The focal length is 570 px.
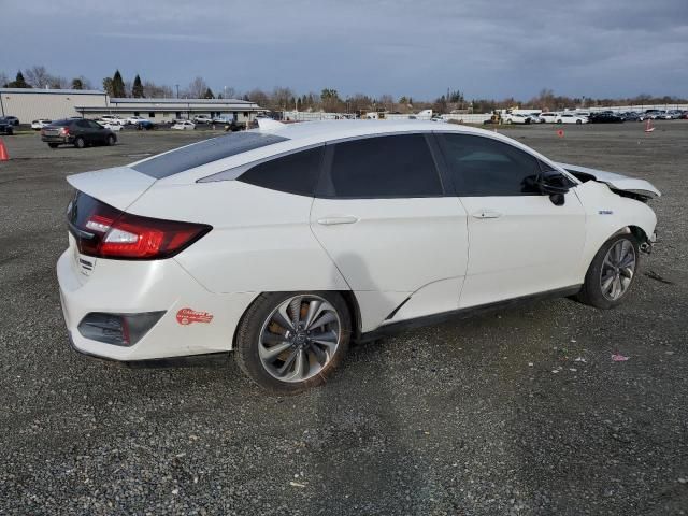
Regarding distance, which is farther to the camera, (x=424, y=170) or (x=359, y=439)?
(x=424, y=170)

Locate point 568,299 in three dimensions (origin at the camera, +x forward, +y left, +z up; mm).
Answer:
(5305, -2104, -388)

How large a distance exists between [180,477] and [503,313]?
10.4 ft

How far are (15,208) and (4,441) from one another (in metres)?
8.64

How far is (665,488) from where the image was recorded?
8.89ft

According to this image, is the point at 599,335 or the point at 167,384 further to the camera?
the point at 599,335

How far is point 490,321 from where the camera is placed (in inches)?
188

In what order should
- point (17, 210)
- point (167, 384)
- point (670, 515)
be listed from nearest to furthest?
point (670, 515) → point (167, 384) → point (17, 210)

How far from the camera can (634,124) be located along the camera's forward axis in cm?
6831

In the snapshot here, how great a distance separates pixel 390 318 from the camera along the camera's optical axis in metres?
3.79

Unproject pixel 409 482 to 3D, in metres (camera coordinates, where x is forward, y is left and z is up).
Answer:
(2.79, -0.32, -1.11)

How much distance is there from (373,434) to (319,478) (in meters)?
0.47

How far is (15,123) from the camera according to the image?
69.4 metres

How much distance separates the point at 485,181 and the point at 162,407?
2673mm

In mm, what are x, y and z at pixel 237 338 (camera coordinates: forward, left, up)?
(3322, 629, -471)

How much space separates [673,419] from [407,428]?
1.56 metres

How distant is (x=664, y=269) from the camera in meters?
6.36

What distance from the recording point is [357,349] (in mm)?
4254

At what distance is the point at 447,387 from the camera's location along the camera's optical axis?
371 cm

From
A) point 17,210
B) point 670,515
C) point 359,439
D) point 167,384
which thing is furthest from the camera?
point 17,210

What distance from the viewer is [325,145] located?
3.57m

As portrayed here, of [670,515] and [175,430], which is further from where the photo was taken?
[175,430]

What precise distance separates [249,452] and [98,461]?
0.77 meters
